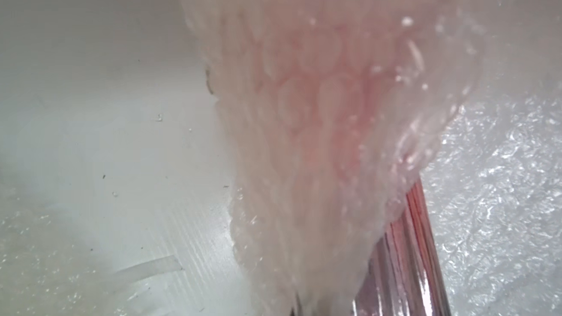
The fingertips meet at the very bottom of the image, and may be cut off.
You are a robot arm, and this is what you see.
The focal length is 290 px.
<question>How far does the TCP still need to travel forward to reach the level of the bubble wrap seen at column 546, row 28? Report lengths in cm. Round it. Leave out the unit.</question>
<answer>14</answer>
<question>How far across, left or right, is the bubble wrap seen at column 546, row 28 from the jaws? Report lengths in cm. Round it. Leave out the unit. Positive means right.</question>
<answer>16</answer>
